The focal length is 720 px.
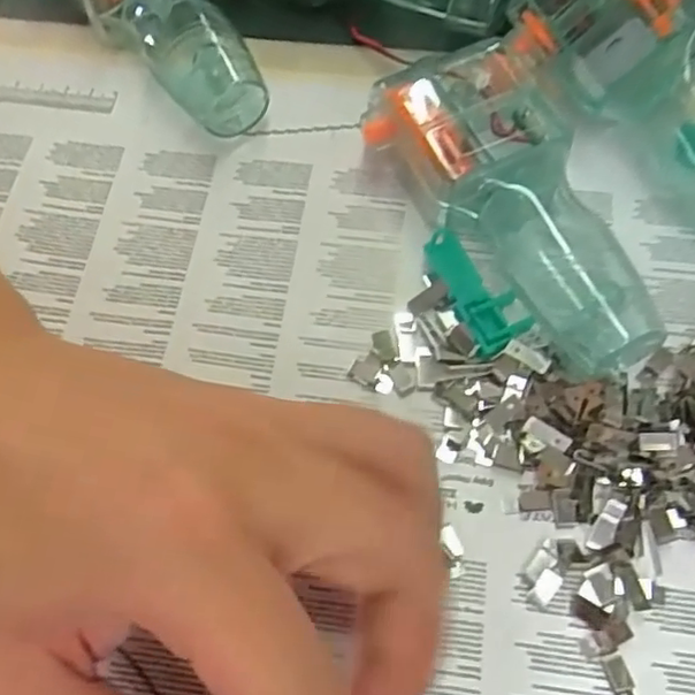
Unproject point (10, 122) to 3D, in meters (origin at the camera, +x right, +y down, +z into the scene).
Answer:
(-0.126, -0.084, 0.268)

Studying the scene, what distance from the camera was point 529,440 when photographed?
20.7cm

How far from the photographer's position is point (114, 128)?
26.7 cm

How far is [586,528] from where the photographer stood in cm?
20.0

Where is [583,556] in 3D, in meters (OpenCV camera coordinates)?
(0.065, 0.058, 0.198)

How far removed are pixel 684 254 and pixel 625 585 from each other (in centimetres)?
11.2

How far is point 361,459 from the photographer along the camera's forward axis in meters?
0.163

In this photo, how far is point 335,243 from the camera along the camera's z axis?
24.4 cm

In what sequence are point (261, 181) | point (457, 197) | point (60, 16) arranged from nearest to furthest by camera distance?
point (457, 197), point (261, 181), point (60, 16)

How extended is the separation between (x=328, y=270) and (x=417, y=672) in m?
0.128

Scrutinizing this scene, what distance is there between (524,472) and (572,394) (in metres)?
0.027

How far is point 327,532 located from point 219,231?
130 mm

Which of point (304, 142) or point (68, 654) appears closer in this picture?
point (68, 654)

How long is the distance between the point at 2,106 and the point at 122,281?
0.307 feet

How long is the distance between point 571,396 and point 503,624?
0.220ft

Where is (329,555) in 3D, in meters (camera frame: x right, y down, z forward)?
(-0.004, 0.044, 0.152)

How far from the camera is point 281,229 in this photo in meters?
0.247

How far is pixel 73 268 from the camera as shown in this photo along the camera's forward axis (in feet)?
0.793

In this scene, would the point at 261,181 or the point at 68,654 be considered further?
the point at 261,181

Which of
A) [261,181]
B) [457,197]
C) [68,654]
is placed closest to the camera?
[68,654]

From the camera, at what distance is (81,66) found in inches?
10.98

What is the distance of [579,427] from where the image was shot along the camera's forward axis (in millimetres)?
206

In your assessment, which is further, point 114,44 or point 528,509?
point 114,44
